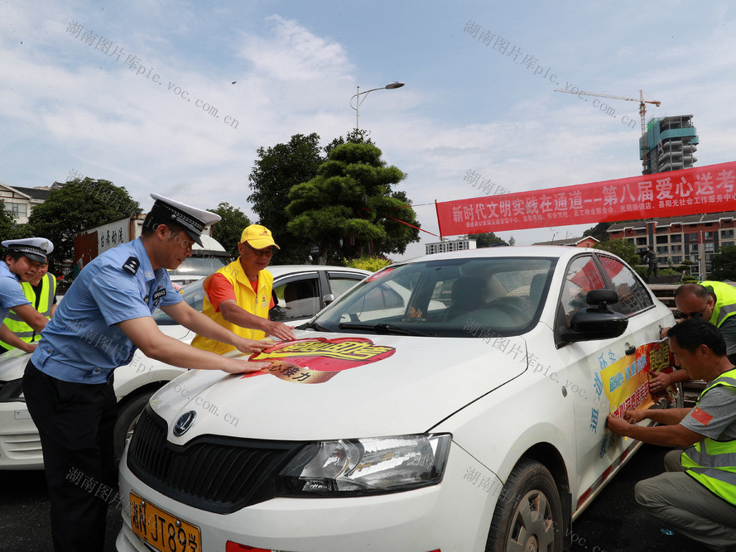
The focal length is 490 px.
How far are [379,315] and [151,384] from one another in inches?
67.3

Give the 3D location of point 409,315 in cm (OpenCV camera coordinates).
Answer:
(22, 21, 259)

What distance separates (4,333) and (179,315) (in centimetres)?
206

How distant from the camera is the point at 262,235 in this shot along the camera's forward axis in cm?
338

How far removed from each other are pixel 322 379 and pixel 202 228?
963 mm

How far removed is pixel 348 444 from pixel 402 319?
1155mm

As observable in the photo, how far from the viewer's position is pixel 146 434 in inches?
76.7

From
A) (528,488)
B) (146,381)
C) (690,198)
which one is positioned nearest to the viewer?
(528,488)

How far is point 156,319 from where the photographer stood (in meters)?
3.85

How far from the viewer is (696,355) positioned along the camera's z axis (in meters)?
2.51

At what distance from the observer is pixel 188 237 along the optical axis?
221 cm

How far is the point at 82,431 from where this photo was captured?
2128mm

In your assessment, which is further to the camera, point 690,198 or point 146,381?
point 690,198

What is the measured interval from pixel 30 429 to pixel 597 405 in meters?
3.30

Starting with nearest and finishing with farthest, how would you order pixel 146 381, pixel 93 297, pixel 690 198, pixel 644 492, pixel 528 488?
pixel 528 488 < pixel 93 297 < pixel 644 492 < pixel 146 381 < pixel 690 198

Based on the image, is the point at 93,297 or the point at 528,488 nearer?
the point at 528,488

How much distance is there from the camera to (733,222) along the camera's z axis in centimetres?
7039

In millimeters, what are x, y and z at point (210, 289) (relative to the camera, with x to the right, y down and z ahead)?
(-1057, 88, 3294)

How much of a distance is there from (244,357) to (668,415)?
90.9 inches

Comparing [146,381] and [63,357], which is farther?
[146,381]

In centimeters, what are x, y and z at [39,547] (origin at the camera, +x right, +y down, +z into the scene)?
(-179, 148, 267)

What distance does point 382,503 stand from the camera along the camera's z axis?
1382 millimetres

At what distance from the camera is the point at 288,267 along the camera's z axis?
4446 millimetres
